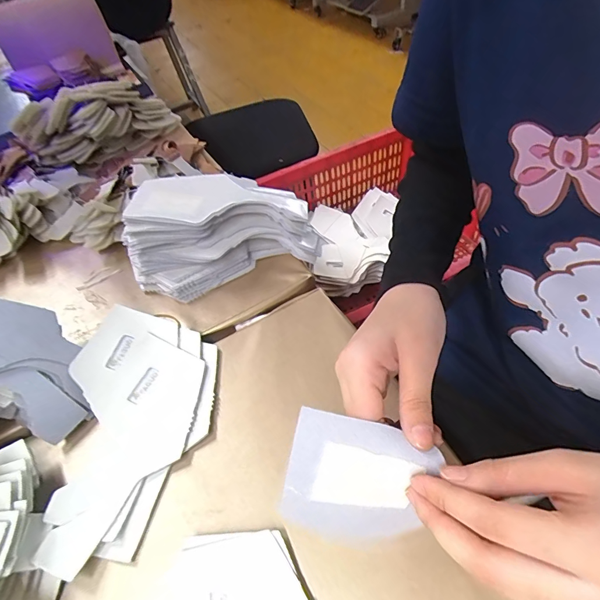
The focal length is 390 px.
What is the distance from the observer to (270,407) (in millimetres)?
336

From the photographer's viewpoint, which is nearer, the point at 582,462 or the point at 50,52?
the point at 582,462

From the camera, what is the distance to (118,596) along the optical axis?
26.6cm

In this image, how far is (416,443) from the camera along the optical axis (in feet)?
0.712

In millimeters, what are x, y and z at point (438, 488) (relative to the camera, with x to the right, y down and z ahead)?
(70, 95, 195)

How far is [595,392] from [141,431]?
343 mm

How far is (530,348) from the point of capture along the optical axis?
0.963 feet

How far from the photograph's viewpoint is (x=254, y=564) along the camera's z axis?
0.261 m

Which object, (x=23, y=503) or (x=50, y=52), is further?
(x=50, y=52)

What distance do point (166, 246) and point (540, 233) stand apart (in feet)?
1.070

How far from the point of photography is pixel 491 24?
21.7 centimetres

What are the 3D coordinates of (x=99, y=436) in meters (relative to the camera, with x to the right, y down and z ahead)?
(-0.172, 0.117, 0.334)

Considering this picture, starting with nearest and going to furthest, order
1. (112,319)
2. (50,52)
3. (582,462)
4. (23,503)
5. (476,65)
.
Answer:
(582,462)
(476,65)
(23,503)
(112,319)
(50,52)

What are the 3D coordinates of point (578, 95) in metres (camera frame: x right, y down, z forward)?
(0.142, -0.105, 0.199)

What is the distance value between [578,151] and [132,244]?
14.45 inches

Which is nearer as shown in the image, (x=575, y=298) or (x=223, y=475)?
(x=575, y=298)

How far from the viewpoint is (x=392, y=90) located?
2.497 meters

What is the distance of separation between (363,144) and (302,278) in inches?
22.69

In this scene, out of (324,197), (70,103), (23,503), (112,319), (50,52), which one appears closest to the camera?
(23,503)

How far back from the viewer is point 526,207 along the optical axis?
247 millimetres

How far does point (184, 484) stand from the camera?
0.305 meters

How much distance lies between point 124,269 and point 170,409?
0.205 meters

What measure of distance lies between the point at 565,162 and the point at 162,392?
0.340 meters
